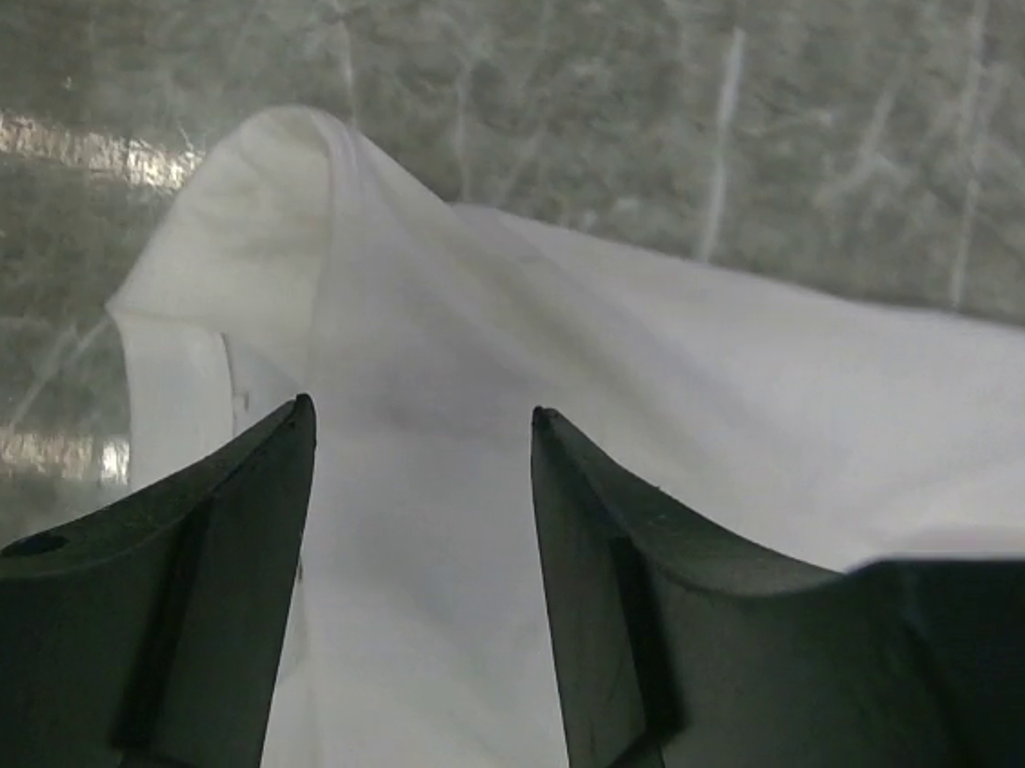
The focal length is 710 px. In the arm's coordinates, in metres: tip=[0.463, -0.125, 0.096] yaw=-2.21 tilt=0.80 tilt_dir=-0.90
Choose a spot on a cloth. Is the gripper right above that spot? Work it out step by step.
Cloth: pixel (845, 433)
Spot straight below the gripper: (371, 367)
Gap right in the picture ~ 0.175 m
Gap up in the picture ~ -0.028 m
Picture right, in the arm's axes = (cos(yaw), sin(yaw)) = (cos(-2.21), sin(-2.21)) = (-0.597, -0.803)
Picture up, in the arm's axes = (-sin(yaw), cos(yaw)) = (0.803, -0.597)
Move = gap right * picture right + gap up * picture up = 0.175 * (-0.597, -0.803) + (-0.028) * (0.803, -0.597) = (-0.127, -0.124) m
Goal = tip + move = (0.463, -0.125) + (-0.127, -0.124) = (0.336, -0.249) m
Distance to move = sqrt((-0.127)**2 + (-0.124)**2) = 0.177 m
Lined up (within 0.02 m)? 0.177 >= 0.02, so no
